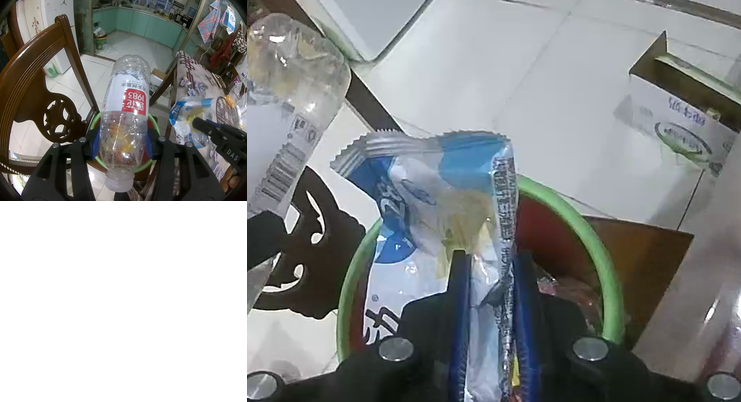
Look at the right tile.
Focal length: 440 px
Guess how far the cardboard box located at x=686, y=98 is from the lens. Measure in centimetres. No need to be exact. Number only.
90
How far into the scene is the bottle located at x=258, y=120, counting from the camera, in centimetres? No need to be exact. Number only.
15
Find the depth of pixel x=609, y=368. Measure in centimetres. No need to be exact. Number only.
7
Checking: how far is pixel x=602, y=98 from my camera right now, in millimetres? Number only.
1169
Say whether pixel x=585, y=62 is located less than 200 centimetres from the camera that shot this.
yes
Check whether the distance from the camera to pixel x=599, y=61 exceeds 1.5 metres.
no
